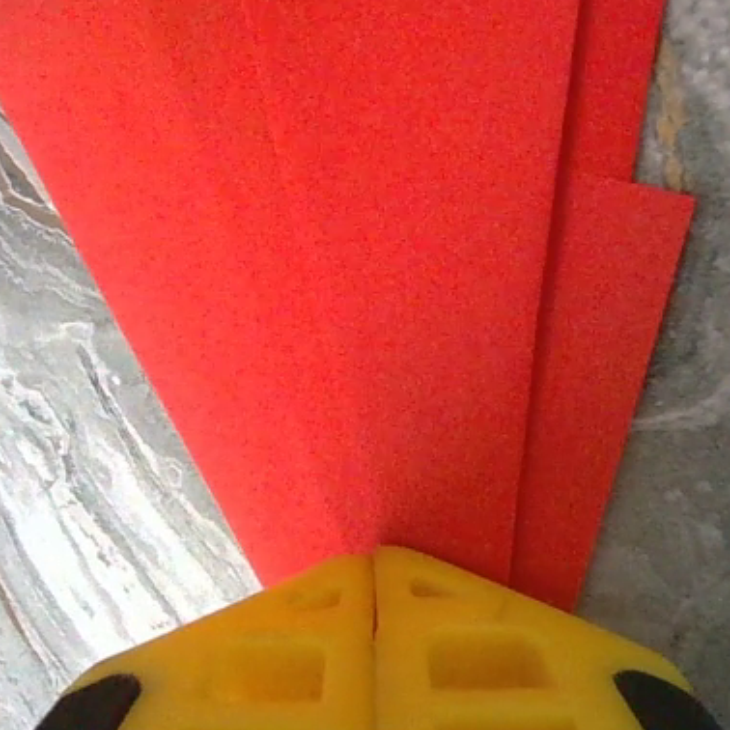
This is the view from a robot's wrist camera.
Q: pointing at the half-folded red paper at (369, 192): required horizontal and vertical move
Answer in inches. Format: JSON Count right and down as positive.
A: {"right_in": 0.0, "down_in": -1.9}
Q: would 1 inch of forward travel leave the gripper short of the half-folded red paper at (369, 192)
Format: JSON
A: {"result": false}
